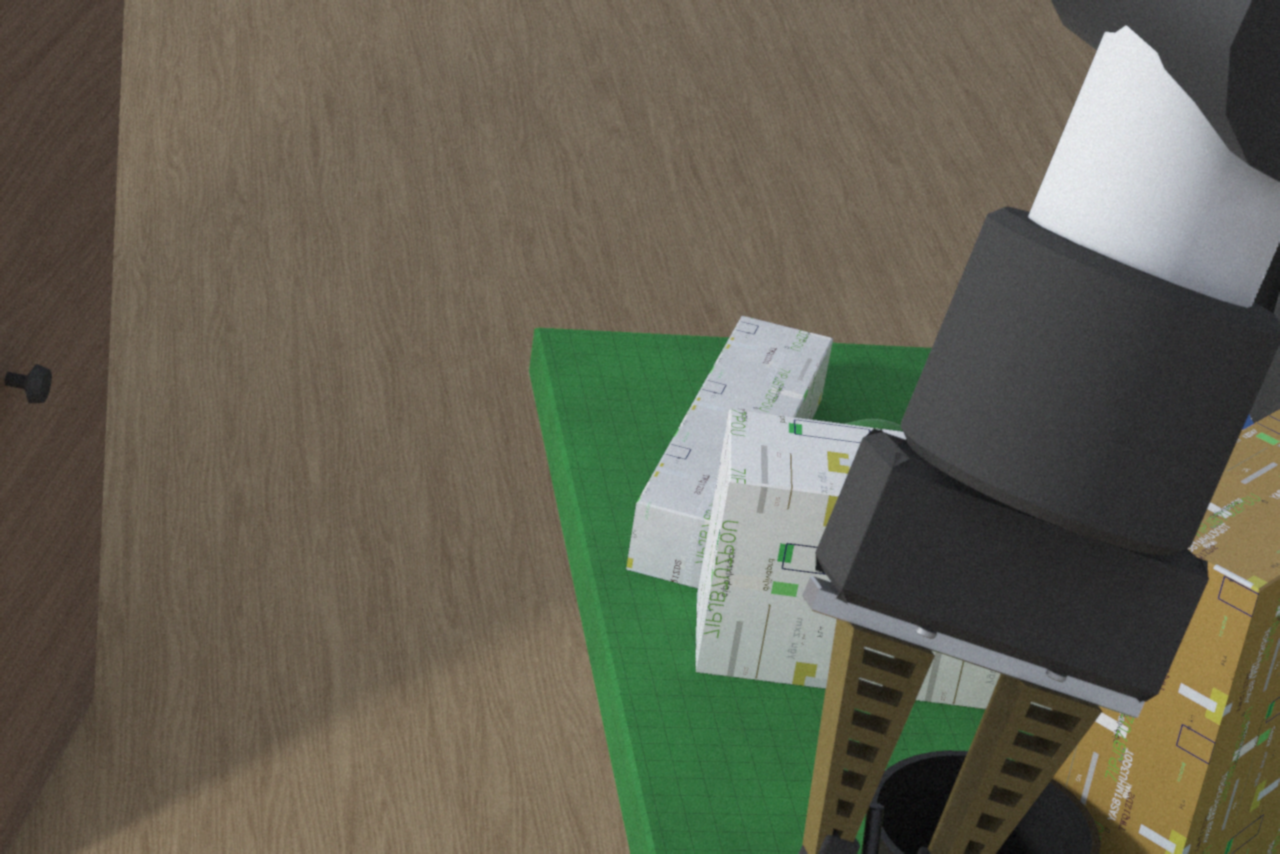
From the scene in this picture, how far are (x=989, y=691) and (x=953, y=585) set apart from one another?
59.3cm

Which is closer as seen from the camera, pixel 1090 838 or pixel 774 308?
pixel 1090 838

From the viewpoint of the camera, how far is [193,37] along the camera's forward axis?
11.723 ft

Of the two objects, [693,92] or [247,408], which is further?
[693,92]

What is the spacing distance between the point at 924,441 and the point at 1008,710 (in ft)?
0.24

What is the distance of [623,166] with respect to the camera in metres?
3.41

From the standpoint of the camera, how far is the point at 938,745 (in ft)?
3.92

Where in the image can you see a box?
(692, 459)

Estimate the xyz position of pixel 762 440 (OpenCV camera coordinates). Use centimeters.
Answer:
(5.3, 0.6, 120.2)

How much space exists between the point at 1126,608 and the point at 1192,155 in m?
0.11

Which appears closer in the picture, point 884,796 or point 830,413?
point 884,796

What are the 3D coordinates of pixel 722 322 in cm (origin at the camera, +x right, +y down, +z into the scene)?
(9.2, -11.6, 308.5)

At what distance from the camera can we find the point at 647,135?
3.50 m

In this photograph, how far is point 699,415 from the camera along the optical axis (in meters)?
1.34

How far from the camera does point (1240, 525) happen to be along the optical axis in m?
0.96

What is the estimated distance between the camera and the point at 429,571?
101.38 inches

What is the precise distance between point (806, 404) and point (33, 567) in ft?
2.87

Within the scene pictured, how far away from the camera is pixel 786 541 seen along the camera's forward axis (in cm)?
118.3
